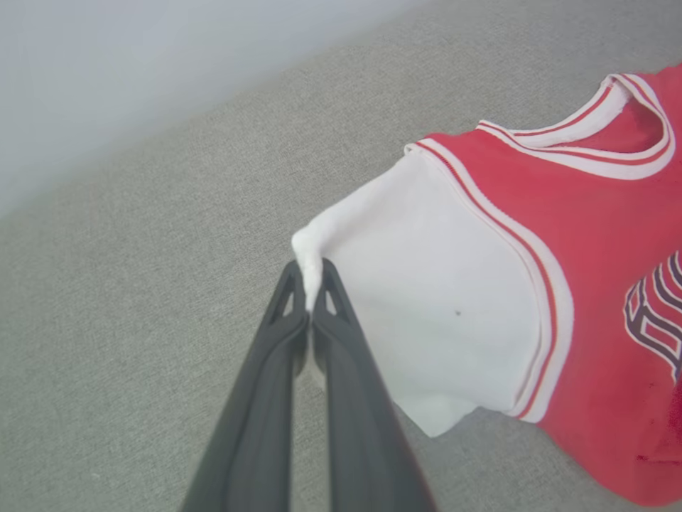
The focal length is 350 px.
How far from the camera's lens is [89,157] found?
1.573 ft

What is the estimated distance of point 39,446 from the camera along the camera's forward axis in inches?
8.82

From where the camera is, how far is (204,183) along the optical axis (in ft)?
0.979

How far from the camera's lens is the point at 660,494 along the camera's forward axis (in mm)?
180

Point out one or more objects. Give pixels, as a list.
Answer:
- white sleeve (430,313)

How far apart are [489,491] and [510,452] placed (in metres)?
0.024

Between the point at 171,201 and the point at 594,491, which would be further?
the point at 171,201

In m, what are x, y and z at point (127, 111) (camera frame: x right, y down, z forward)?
(-0.296, -0.201, 0.456)

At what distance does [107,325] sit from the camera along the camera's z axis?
0.253 meters

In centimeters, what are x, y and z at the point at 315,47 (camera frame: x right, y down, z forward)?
(-3.7, -31.7, 51.0)

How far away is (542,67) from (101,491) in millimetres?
462

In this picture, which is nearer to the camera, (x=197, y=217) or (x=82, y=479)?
(x=82, y=479)

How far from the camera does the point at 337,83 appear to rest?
330 millimetres

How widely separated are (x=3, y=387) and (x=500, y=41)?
1.699 feet

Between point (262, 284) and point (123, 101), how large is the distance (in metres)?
0.384

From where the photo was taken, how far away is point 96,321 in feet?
0.837

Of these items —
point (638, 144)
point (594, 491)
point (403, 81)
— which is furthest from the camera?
point (403, 81)

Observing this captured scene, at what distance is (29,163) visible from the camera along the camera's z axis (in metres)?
0.447
